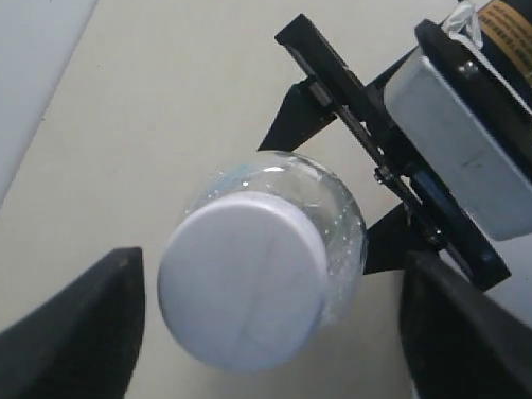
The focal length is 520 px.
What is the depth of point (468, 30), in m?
0.219
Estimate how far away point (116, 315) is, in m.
0.100
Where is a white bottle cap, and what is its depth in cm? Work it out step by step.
Pixel: (243, 283)
Opposite edges: (242, 192), (242, 370)
Apparent span = 370 − 192 = 178 px
Actual span ≈ 3.7 cm
Distance from the camera = focal length × actual span / apparent span = 520 × 3.7 / 178 = 10.8 cm
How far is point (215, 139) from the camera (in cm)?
39.4
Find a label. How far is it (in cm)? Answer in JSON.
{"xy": [506, 27], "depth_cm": 22.6}
